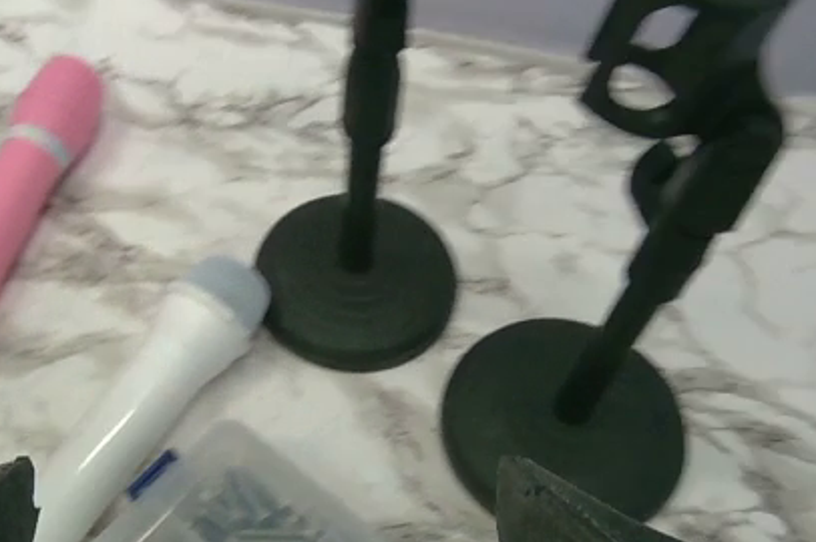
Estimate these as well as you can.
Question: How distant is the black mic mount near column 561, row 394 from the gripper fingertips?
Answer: 244 mm

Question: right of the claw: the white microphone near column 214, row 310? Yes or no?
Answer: no

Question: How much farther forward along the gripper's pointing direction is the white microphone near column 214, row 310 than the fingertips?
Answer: 178 mm

